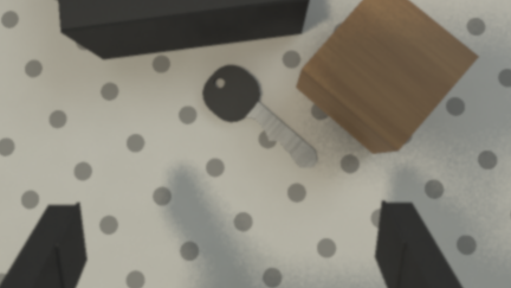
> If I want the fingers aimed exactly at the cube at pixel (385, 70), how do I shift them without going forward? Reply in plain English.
Move the gripper 1.8 in right and 1.1 in up.
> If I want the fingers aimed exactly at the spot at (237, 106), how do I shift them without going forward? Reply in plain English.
Move the gripper 0.1 in right and 0.2 in up.
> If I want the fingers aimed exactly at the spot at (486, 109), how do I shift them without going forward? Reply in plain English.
Move the gripper 3.7 in right and 0.2 in up.
